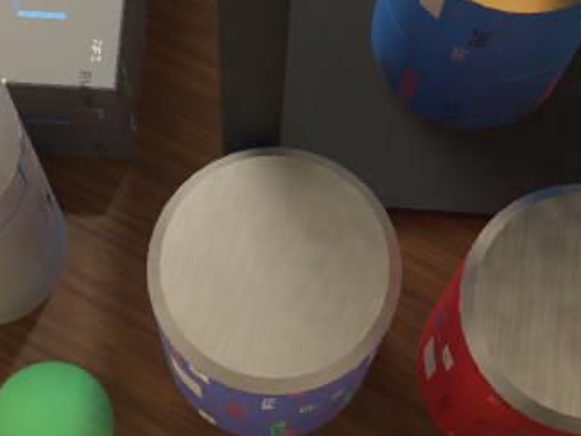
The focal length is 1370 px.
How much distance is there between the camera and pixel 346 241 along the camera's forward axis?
39.7 centimetres

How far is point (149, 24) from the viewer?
1.751 feet

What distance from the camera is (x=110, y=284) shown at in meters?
0.504

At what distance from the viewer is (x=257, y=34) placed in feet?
1.122

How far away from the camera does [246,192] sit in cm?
40.1

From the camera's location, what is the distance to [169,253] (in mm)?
395

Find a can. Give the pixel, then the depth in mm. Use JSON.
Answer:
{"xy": [273, 289], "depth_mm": 393}

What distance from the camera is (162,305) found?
392 mm

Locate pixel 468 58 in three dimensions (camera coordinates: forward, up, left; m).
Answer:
(0.452, 0.052, -0.058)

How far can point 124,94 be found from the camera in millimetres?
475
